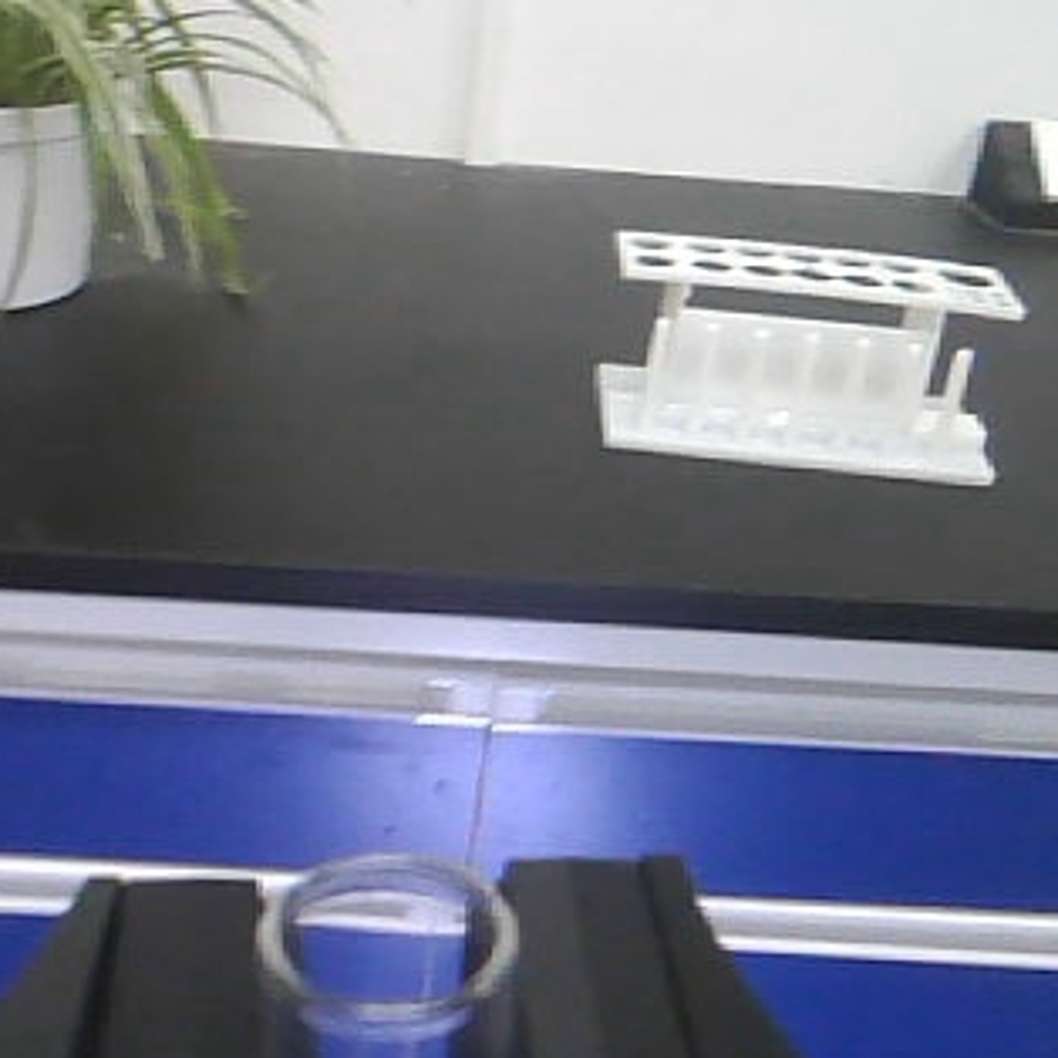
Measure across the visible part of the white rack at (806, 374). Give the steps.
Real size ~ 12.3 cm
Opposite edges: (797, 463), (820, 252)
Apparent size = sqrt((820 - 797)**2 + (463 - 252)**2) = 212 px
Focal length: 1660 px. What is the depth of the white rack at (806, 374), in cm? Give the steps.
Depth = focal length * real size / apparent size = 1660 * 12.3 / 212 = 96.3 cm
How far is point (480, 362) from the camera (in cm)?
103.2
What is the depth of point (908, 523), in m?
0.885
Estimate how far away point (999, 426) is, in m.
1.007
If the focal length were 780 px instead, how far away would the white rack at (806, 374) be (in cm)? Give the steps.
Depth = focal length * real size / apparent size = 780 * 12.3 / 212 = 45.3 cm
